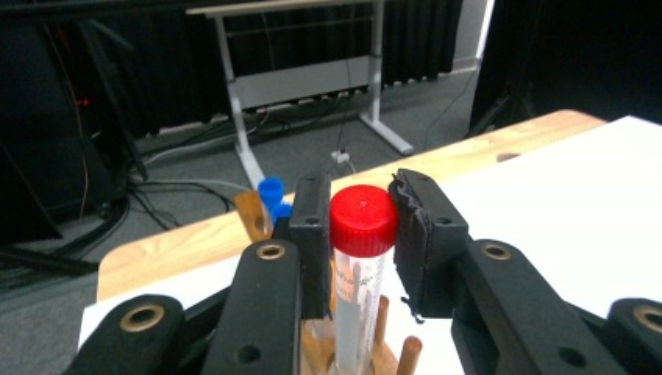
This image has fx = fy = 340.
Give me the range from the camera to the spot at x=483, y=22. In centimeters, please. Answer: 254 cm
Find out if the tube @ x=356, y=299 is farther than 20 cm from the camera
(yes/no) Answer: no
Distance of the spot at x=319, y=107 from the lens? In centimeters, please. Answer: 220 cm
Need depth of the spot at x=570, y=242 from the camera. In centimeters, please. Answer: 34 cm
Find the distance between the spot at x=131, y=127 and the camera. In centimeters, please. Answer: 184 cm
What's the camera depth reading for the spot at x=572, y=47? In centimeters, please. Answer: 118 cm
